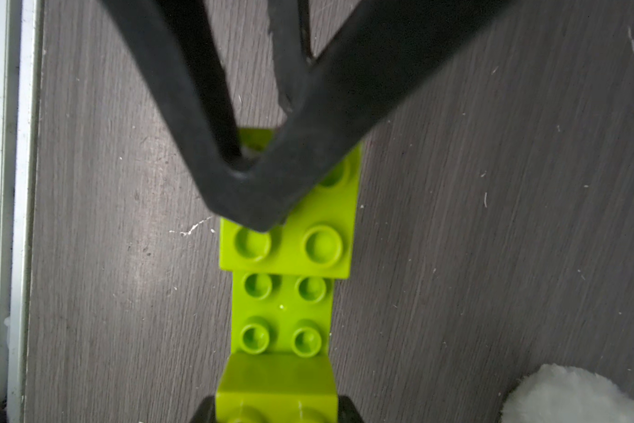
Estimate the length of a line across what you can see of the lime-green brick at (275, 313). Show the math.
True span ≈ 3.1 cm
Endpoints: (232, 311), (331, 317)
Apparent span = sqrt((331 - 232)^2 + (317 - 311)^2) = 99 px
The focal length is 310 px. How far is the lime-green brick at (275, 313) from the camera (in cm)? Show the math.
Distance from the camera = focal length * true span / apparent span = 310 * 3.1 / 99 = 9.7 cm
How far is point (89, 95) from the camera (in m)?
0.209
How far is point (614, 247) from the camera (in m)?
0.215
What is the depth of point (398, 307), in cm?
22.6
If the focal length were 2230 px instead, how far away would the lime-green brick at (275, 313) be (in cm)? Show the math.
Distance from the camera = focal length * true span / apparent span = 2230 * 3.1 / 99 = 69.8 cm
